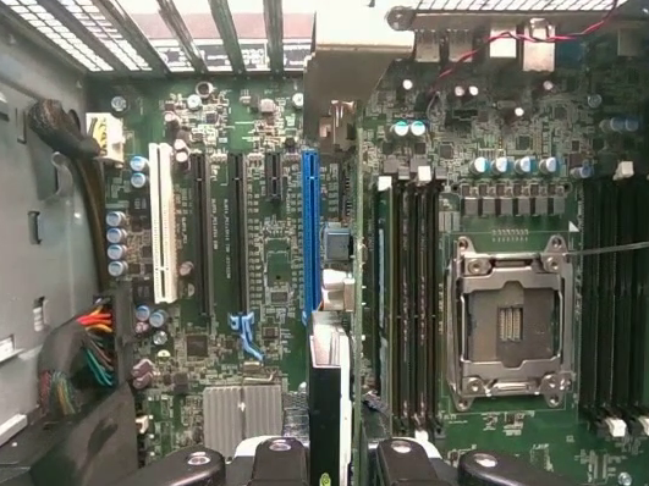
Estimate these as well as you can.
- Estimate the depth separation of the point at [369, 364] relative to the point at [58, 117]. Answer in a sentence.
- The difference in camera distance, the point at [369, 364] minus the point at [58, 117], is 74 mm.
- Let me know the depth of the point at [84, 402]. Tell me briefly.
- The depth of the point at [84, 402] is 215 mm.
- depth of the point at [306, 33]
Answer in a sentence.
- As far as I can tell, the point at [306, 33] is 215 mm from the camera.
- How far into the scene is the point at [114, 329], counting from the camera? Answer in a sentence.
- In camera coordinates, the point at [114, 329] has a depth of 245 mm.
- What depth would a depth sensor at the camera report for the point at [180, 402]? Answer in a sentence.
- The point at [180, 402] appears at a camera distance of 272 mm.
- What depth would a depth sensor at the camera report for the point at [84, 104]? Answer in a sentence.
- The camera sees the point at [84, 104] at a depth of 259 mm.
